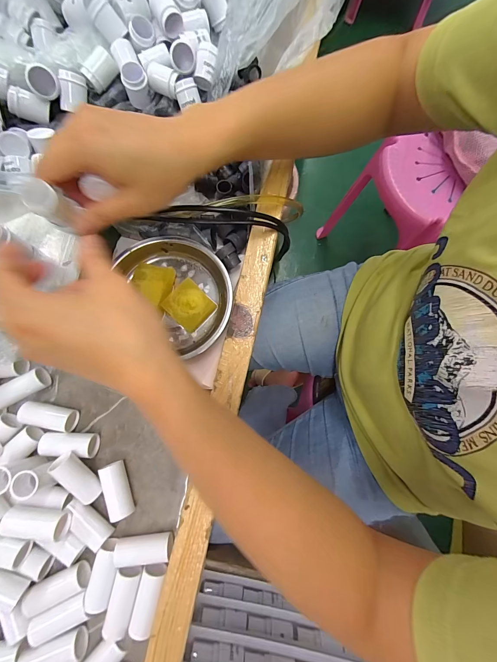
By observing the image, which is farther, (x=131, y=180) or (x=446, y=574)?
(x=131, y=180)

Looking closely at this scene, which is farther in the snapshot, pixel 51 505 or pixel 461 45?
pixel 51 505

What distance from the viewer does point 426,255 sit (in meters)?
0.33

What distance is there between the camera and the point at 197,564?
0.748 ft

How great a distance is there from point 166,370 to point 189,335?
126 millimetres

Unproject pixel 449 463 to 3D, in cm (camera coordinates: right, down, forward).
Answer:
(15.5, 10.2, 21.2)

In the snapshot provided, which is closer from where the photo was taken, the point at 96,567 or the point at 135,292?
the point at 135,292

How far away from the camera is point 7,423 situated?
25.8 cm

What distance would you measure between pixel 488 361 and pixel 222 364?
8.10 inches

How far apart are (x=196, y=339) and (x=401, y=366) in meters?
0.21

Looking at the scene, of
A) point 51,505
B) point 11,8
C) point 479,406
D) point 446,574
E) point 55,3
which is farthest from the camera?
point 55,3

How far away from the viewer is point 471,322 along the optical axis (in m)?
0.20

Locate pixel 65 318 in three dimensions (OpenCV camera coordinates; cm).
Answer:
(-10.3, -0.7, 15.5)

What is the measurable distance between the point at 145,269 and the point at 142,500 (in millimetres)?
227

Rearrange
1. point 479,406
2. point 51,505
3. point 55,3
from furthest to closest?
point 55,3 → point 51,505 → point 479,406

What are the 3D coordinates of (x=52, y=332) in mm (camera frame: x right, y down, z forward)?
(-109, 1, 154)

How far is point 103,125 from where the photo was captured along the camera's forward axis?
19.1 centimetres

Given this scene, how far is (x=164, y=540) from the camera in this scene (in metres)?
0.24

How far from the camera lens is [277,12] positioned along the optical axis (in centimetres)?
29.9

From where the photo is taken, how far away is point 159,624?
22.1 cm

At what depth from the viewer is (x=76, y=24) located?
0.983 feet

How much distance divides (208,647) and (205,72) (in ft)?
2.08

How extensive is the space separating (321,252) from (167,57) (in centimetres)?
78.4
